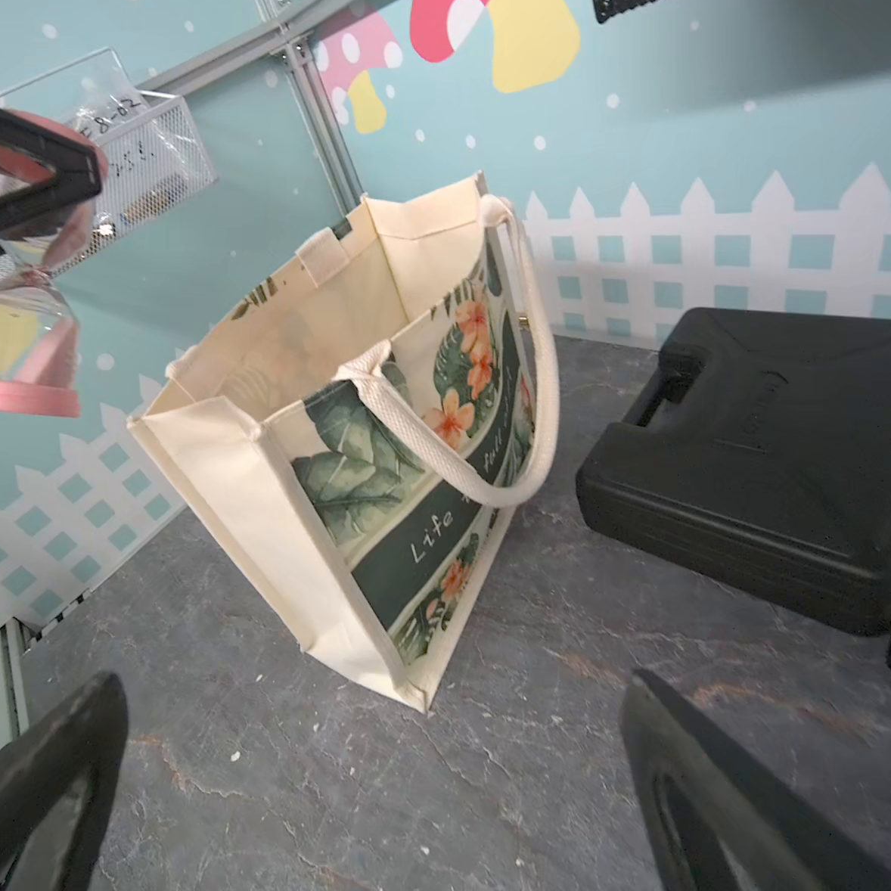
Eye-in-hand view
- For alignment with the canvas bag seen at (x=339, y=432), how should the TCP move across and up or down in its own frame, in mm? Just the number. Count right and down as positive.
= (-22, 40)
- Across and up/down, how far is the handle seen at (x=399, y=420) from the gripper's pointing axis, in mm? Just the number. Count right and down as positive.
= (11, 29)
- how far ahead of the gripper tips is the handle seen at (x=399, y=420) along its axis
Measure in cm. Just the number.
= 17.5
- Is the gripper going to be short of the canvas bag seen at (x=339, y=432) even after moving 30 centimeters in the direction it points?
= no
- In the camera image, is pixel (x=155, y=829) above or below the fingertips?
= below
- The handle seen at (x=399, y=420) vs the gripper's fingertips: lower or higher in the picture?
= higher
